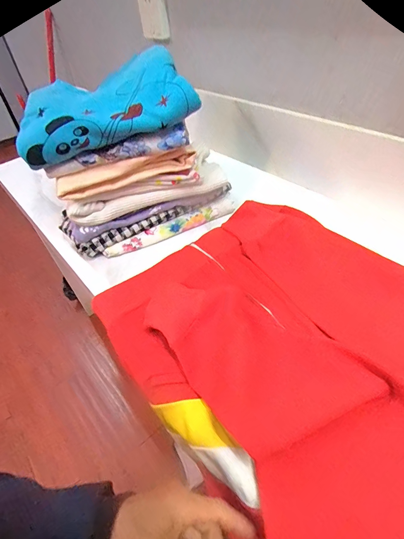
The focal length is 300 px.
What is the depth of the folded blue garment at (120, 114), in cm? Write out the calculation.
Opposite edges: (16, 150), (194, 88)
Actual span ~ 29.4 cm
Span in pixels = sqrt((194 - 16)**2 + (150 - 88)**2) = 188 px
Depth = focal length * actual span / span in pixels = 300 * 29.4 / 188 = 46.9 cm
